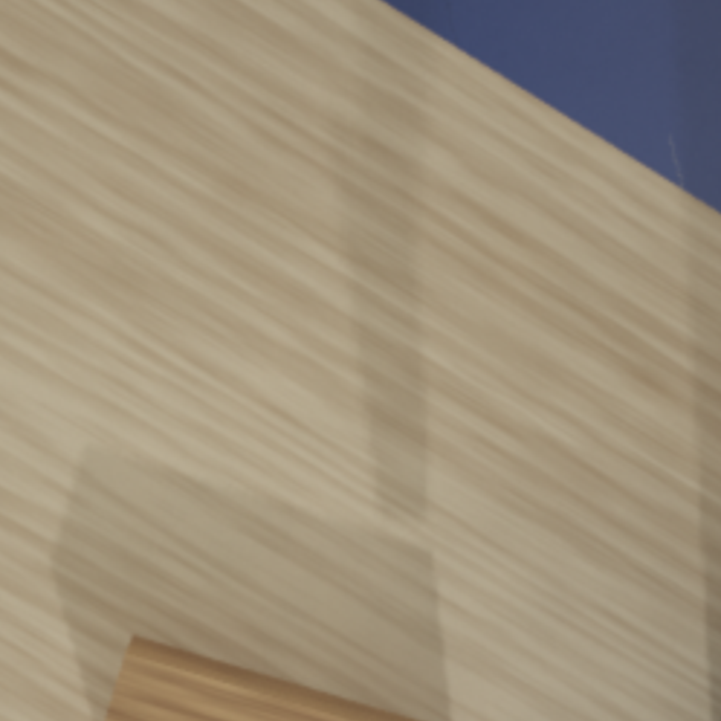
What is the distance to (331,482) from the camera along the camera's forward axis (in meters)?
0.17

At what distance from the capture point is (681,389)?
0.19 m

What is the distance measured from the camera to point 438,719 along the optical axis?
0.17 m

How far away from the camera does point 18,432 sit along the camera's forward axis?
0.536 ft

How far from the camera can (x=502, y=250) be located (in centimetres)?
19.0

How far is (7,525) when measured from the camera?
16.0 cm
